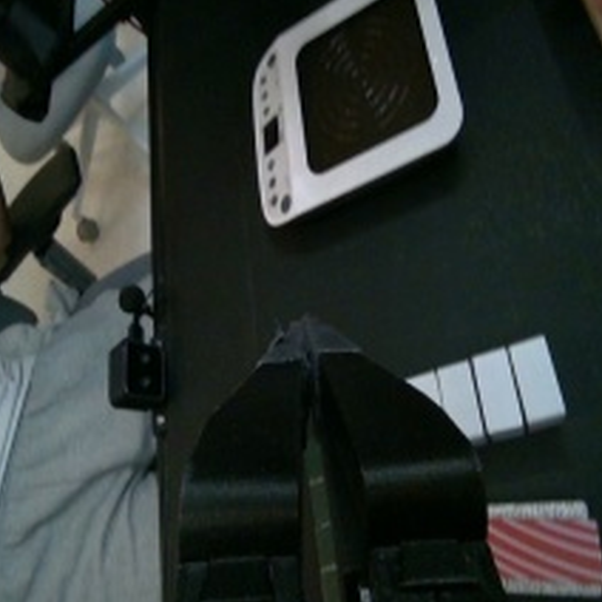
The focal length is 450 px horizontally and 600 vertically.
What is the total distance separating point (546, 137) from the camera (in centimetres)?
35.9

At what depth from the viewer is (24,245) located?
78.1cm

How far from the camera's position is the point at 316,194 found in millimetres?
415

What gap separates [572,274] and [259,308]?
0.260m

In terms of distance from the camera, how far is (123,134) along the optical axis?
5.876 ft

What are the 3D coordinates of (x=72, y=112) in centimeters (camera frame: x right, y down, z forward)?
(-61.5, -38.1, 116.4)

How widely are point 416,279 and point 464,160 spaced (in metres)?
0.090

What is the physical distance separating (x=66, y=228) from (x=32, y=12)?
1304 mm

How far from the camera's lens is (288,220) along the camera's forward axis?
0.423 meters

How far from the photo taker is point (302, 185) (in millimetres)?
425

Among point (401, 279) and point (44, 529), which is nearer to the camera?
point (401, 279)

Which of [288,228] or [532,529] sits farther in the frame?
[288,228]

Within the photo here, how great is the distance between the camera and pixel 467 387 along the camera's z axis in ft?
0.969

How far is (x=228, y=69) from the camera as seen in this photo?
0.556 metres

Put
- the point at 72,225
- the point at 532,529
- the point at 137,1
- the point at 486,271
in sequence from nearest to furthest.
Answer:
the point at 532,529
the point at 486,271
the point at 137,1
the point at 72,225

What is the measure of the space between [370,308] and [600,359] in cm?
16.4

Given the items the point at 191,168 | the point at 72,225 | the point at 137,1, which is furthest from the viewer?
the point at 72,225

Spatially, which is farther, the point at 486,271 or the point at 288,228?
the point at 288,228

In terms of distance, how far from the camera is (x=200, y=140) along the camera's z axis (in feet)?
1.776

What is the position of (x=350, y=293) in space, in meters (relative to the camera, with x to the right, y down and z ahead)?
(0.044, -0.005, 0.395)

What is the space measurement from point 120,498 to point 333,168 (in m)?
0.387

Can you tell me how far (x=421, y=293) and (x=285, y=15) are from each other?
33.1cm

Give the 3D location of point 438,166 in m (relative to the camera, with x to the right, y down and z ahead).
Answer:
(0.121, -0.089, 0.393)
